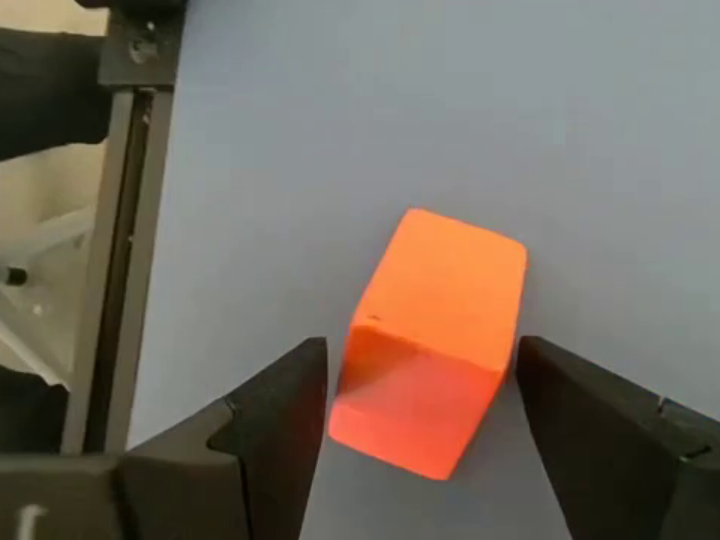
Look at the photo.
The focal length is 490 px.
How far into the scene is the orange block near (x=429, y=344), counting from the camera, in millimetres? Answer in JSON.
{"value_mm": 87}
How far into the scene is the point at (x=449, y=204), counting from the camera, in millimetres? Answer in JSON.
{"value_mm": 118}
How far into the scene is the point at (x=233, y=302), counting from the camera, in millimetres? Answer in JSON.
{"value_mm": 125}
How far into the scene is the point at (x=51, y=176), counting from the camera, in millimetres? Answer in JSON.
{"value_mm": 1027}
